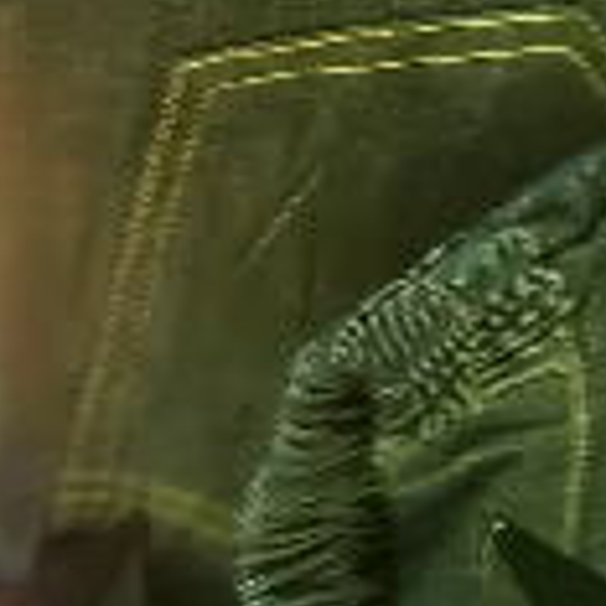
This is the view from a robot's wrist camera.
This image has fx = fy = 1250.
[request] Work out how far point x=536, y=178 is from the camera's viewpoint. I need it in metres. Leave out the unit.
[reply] 0.247
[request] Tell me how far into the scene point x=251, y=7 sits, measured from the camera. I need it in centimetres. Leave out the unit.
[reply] 24.6
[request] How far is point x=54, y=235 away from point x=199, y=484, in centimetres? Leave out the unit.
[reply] 6.2
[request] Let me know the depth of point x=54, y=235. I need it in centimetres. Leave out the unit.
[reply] 26.2
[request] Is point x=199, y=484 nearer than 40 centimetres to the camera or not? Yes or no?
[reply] Yes
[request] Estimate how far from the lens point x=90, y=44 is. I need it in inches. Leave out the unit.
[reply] 9.9
